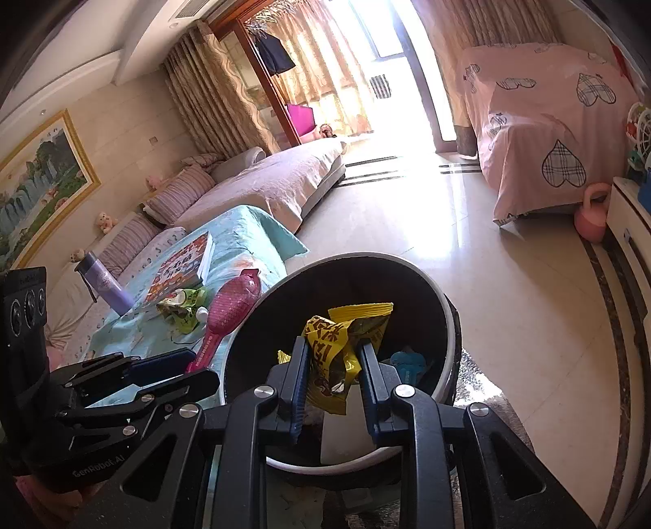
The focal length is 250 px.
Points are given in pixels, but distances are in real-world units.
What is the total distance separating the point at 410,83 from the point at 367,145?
1.077m

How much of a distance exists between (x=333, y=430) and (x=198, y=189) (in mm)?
2471

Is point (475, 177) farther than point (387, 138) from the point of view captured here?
No

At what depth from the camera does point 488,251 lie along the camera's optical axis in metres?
0.831

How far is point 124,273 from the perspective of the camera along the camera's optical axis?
4.855 ft

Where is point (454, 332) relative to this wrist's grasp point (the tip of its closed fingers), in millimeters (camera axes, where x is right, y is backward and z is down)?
(79, -16, -2)

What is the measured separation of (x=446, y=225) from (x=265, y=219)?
0.802 meters

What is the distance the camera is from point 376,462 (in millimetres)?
110

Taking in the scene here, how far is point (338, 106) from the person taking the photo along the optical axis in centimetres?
291.3

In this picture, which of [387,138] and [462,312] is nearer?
[462,312]

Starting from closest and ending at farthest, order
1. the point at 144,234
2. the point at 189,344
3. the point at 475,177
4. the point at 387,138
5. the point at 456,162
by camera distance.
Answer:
the point at 189,344 < the point at 475,177 < the point at 456,162 < the point at 144,234 < the point at 387,138

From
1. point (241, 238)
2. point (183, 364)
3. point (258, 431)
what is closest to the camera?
point (258, 431)

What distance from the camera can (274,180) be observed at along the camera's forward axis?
4.355 ft

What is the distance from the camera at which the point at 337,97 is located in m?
2.812

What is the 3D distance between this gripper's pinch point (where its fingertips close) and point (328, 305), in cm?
14.8

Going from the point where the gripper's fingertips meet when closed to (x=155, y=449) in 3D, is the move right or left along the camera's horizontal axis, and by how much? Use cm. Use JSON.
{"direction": "left", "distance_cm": 5.2}

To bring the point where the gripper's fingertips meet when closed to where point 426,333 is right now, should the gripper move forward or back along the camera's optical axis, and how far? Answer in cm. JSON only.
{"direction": "forward", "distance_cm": 8.0}

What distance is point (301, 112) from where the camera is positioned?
279.9 centimetres

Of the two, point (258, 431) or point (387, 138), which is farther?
point (387, 138)

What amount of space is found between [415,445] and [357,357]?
5.0 centimetres

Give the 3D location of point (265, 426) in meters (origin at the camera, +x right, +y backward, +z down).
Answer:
(-0.020, -0.066, 0.045)

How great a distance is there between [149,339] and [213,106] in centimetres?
263.4

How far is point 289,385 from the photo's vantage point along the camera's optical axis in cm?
8.3

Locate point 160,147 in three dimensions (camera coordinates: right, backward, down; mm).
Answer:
(-1914, -2051, -1487)

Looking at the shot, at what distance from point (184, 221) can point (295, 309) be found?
1870 mm

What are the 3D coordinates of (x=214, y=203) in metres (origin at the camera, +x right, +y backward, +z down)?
(-0.799, -1.533, -0.519)

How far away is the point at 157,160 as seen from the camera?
2.056 metres
